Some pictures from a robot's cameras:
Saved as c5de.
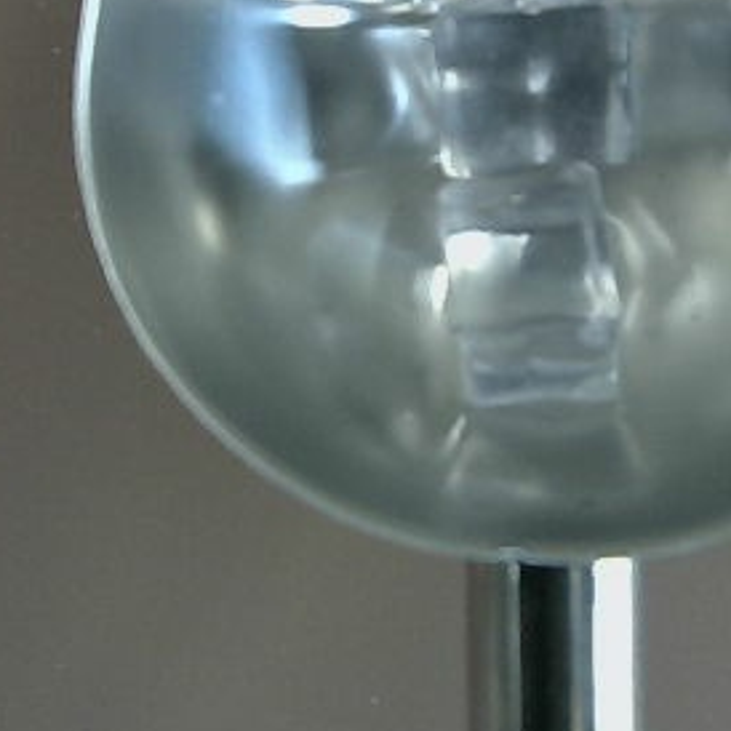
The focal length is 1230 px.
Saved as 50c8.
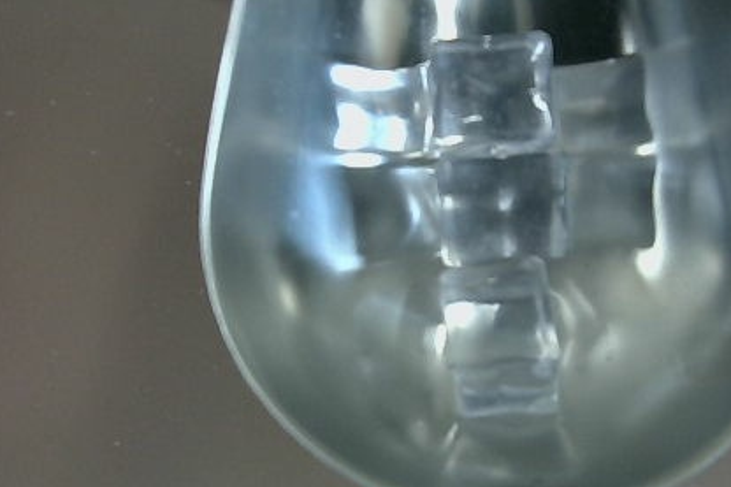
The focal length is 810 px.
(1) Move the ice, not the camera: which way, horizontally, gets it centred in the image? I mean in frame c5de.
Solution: left
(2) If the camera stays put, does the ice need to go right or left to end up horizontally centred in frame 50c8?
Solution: left
